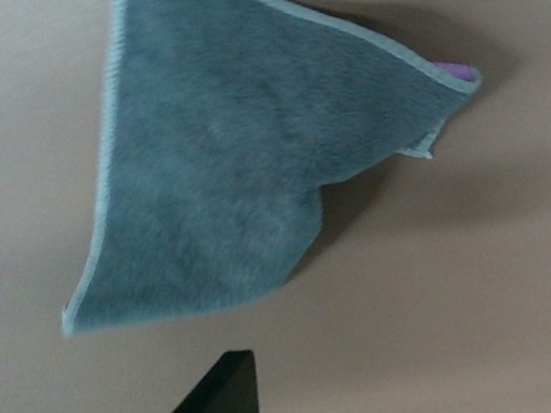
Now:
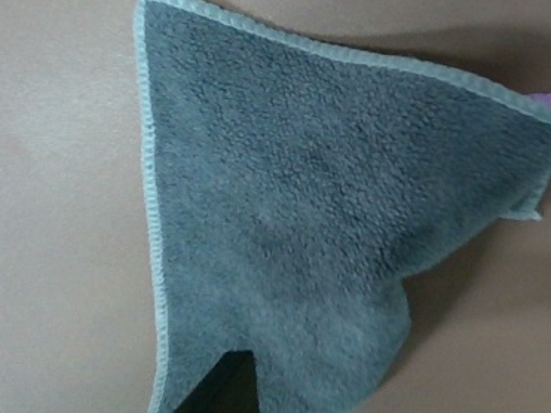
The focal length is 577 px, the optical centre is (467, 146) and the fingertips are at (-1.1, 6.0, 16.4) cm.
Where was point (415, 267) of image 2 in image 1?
[332, 178]
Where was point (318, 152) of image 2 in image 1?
[267, 82]
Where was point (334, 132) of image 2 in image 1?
[282, 69]
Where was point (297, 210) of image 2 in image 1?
[243, 126]
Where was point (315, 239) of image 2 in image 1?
[256, 150]
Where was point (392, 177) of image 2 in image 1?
[324, 108]
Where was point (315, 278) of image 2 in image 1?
[251, 180]
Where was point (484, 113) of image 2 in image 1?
[399, 71]
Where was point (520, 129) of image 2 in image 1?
[423, 86]
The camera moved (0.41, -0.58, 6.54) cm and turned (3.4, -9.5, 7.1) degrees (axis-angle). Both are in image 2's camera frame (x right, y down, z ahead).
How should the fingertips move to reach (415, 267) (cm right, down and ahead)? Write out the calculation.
Match in image 1: (332, 178)
Lens distortion: small
Without the rotation = (332, 178) rotated by (-3.4, 9.5, -7.1) degrees = (436, 222)
Parallax in y = 222 - 267 = -45 px
Pixels from centre = 222 - 146 = 76 px
Depth = (focal length * move down - pixels from centre * move ahead) / parallax = (577 * (-0.58) - 76 * 6.54) / (-45) = (-334.66 - 497.04) / (-45) = -831.7 / (-45) = 18.5 cm
Right of the camera = (x - centre x) * depth / focal length = (415 - 467) * 18.5 / 577 = -1.7 cm
Down from the camera = (y - centre y) * depth / focal length = (267 - 146) * 18.5 / 577 = 3.9 cm
From the fingertips = (right, down, depth) - fingertips = (-1.7, 3.9, 18.5) - (-1.1, 6.0, 16.4) = (-0.6, -2.1, 2.1) cm
If I closed now, would that point be between the fingertips? no
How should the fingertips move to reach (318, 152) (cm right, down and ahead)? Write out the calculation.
Match in image 1: (267, 82)
Lens distortion: small
Without the rotation = (267, 82) rotated by (-3.4, 9.5, -7.1) degrees = (366, 137)
Parallax in x = 366 - 318 = 48 px
Pixels from centre = 366 - 467 = -101 px
Depth = (focal length * move right - pixels from centre * move ahead) / parallax = (577 * 0.41 - (-101) * 6.54) / 48 = (236.57 - (-660.54)) / 48 = 897.11 / 48 = 18.7 cm
Right of the camera = (x - centre x) * depth / focal length = (318 - 467) * 18.7 / 577 = -4.8 cm
Down from the camera = (y - centre y) * depth / focal length = (152 - 146) * 18.7 / 577 = 0.2 cm
From the fingertips = (right, down, depth) - fingertips = (-4.8, 0.2, 18.7) - (-1.1, 6.0, 16.4) = (-3.7, -5.8, 2.3) cm
If I closed now, would that point be between the fingertips? no
